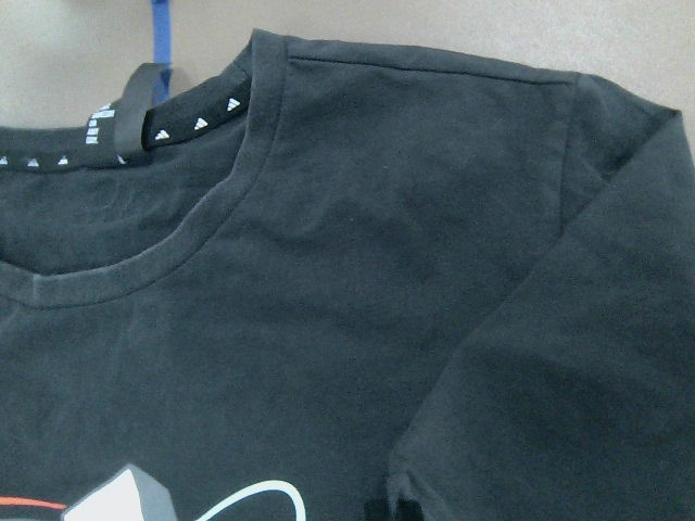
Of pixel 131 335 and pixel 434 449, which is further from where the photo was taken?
pixel 131 335

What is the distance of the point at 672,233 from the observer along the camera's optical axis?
0.184 meters

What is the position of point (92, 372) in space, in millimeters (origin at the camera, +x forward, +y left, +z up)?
(226, 115, -51)

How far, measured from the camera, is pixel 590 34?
0.700 ft

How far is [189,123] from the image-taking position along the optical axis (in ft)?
0.799

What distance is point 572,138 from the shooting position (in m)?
0.204

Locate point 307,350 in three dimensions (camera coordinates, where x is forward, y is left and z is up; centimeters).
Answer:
(20.9, 1.7, -3.8)

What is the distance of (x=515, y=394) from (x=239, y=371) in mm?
111

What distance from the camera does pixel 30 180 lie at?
25.7cm

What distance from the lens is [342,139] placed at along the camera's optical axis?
0.225 metres

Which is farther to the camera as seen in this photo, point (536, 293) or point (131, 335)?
point (131, 335)

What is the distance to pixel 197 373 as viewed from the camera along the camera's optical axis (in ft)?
0.709

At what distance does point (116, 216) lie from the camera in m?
0.240

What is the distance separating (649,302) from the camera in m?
0.175

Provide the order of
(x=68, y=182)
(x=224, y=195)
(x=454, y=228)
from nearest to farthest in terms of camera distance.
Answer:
(x=454, y=228), (x=224, y=195), (x=68, y=182)

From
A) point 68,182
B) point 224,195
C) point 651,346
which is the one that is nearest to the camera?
point 651,346

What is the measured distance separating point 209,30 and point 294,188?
10.0 centimetres

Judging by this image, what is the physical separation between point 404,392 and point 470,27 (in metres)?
0.163

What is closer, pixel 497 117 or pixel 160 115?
pixel 497 117

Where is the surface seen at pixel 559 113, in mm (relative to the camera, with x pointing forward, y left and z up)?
(207, -87, 60)

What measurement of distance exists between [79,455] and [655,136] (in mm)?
275

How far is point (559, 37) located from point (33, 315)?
0.883 feet

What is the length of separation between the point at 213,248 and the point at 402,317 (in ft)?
0.295
